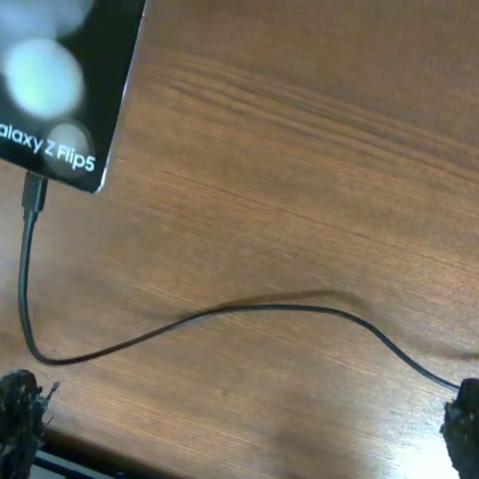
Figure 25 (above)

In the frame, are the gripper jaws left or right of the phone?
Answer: right
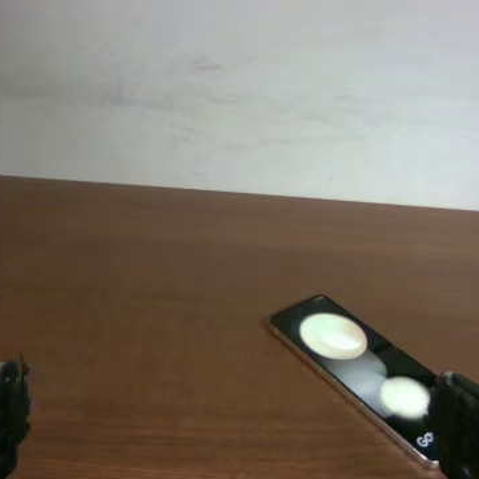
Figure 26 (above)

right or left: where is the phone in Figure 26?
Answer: right
